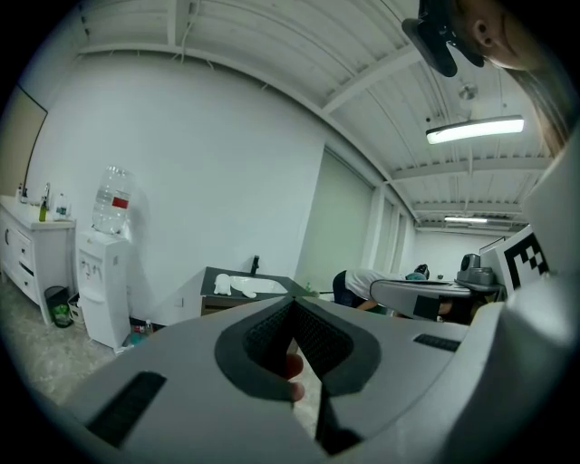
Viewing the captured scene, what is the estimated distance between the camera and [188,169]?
0.861 m

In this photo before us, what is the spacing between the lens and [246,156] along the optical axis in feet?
3.576

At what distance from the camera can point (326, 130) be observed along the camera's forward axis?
157.4 centimetres

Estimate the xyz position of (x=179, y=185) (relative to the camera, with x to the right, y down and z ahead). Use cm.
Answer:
(-85.0, -34.0, 84.1)

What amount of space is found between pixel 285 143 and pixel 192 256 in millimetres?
1365

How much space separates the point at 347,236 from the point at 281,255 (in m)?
1.294

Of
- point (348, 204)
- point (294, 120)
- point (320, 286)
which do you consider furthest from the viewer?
point (348, 204)

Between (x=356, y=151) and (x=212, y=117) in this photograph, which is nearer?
(x=212, y=117)

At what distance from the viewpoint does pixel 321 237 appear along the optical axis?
71.39 inches

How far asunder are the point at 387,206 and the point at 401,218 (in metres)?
1.169

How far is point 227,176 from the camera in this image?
102.5 centimetres

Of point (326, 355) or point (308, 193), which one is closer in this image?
point (326, 355)

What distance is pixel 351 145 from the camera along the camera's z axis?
5.947 feet

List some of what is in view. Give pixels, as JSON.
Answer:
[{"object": "water dispenser", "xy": [104, 273]}, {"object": "white cabinet", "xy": [22, 246]}, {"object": "counter", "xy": [237, 286]}]

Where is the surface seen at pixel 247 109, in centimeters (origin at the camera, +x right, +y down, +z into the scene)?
(-43.0, -117.9, 104.2)

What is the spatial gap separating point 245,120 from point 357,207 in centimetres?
209.0

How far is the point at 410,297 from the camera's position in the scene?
8.5cm

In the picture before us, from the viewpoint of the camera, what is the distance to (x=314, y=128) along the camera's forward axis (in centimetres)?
146.1
